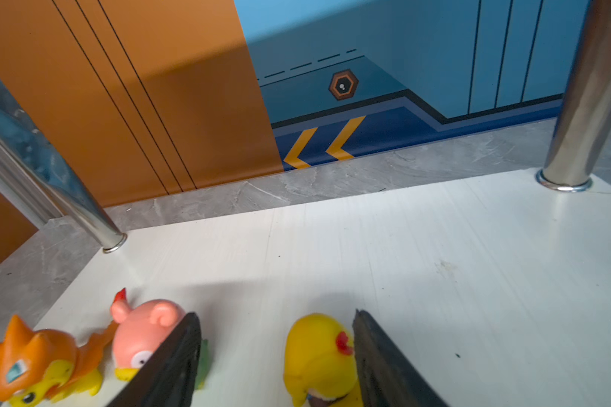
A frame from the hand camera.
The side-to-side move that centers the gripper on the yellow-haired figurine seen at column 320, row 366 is 2 cm to the right.
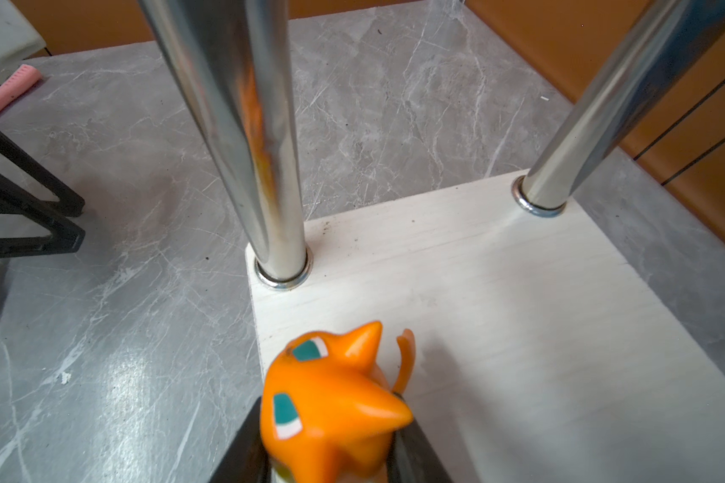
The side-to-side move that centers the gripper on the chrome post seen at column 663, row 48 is 13 cm to the right.
